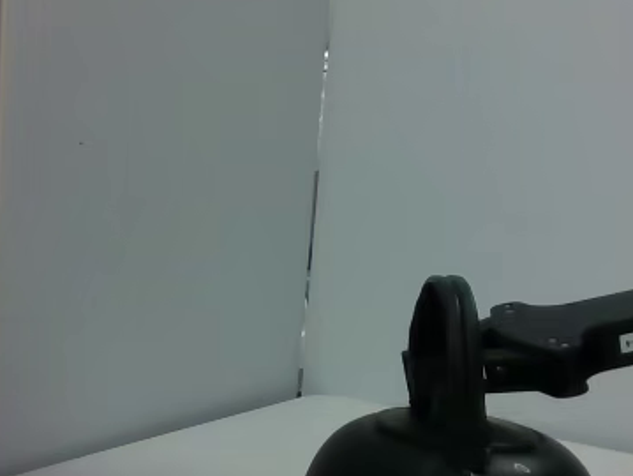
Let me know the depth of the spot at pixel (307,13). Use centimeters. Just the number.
92.3
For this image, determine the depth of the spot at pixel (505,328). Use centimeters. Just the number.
53.6
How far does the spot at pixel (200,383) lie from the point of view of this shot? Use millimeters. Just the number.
833
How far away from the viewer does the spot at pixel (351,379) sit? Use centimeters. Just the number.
97.2
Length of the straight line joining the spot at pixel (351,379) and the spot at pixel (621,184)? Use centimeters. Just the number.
28.4
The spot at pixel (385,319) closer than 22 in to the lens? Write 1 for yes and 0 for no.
0
